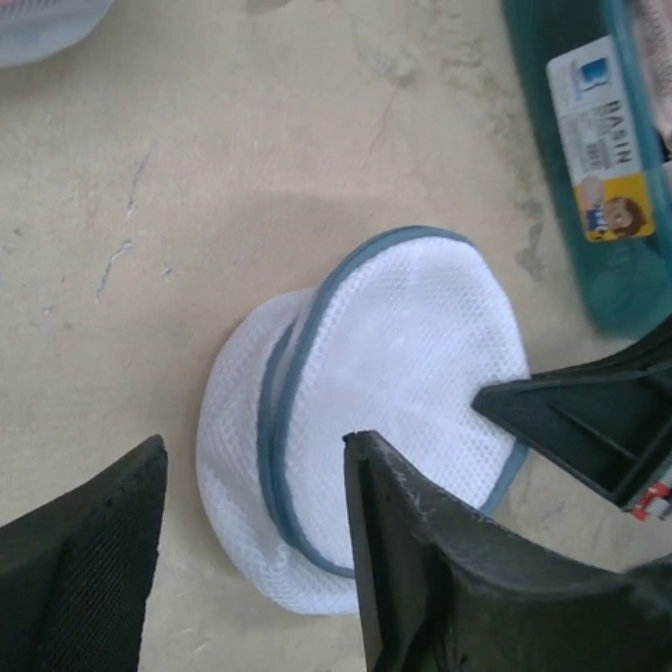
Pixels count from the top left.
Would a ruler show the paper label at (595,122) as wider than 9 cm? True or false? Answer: false
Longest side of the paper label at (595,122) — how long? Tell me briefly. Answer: The estimated length of the paper label at (595,122) is 12.3 cm.
